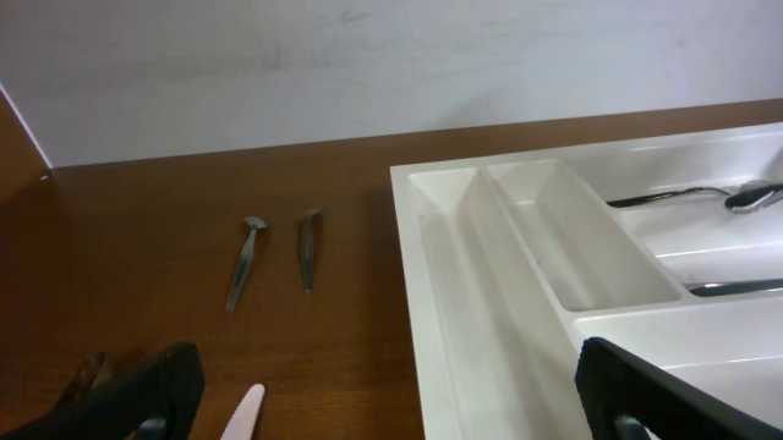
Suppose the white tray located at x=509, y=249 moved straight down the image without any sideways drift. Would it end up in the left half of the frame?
no
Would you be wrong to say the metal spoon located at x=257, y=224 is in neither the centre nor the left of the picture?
yes
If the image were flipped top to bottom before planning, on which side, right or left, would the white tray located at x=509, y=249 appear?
right
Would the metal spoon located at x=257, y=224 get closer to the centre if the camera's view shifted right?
no
